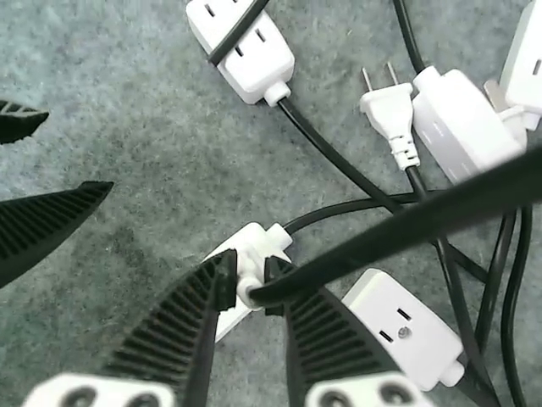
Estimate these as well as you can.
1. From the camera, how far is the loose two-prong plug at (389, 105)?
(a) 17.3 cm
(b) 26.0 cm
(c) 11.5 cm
a
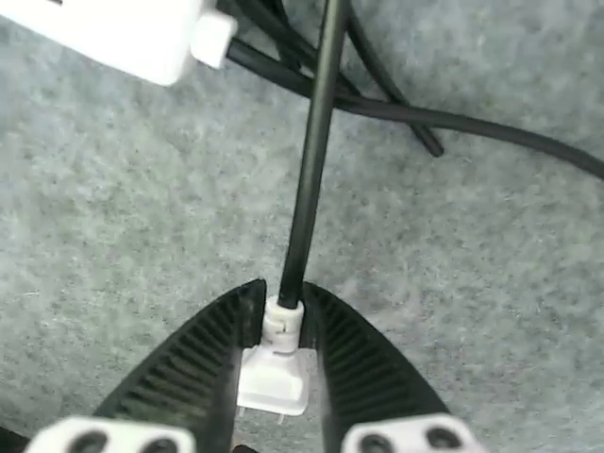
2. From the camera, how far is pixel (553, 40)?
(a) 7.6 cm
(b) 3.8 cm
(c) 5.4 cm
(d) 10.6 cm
d
